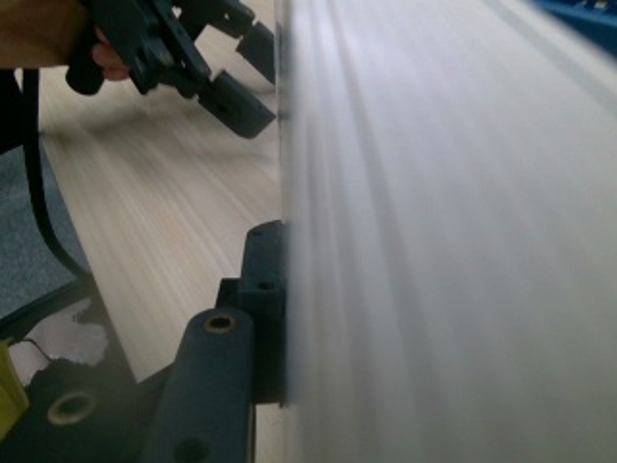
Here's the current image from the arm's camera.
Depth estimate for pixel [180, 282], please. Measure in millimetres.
198 mm
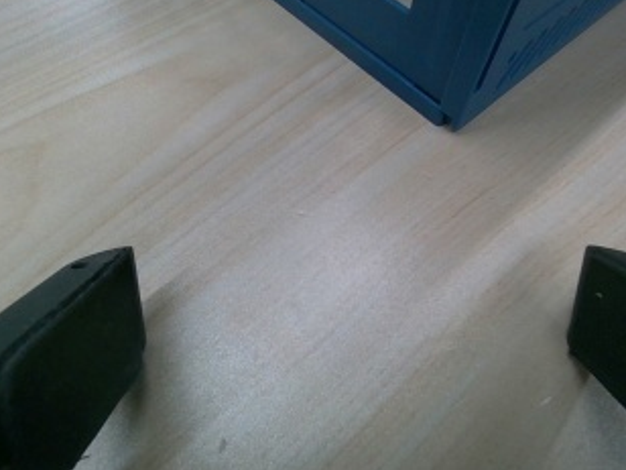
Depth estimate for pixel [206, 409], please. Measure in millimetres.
92 mm
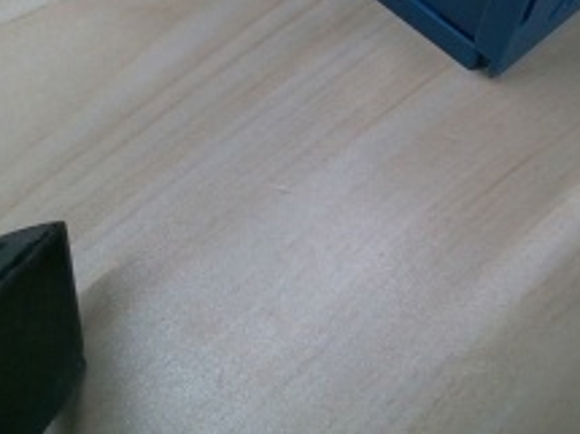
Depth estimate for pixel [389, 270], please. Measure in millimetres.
105 mm
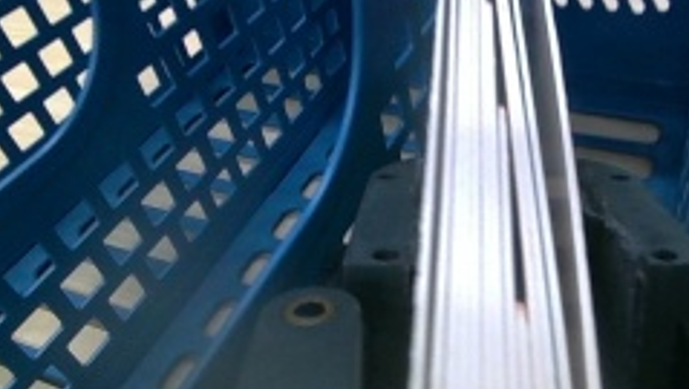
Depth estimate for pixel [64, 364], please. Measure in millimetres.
205 mm
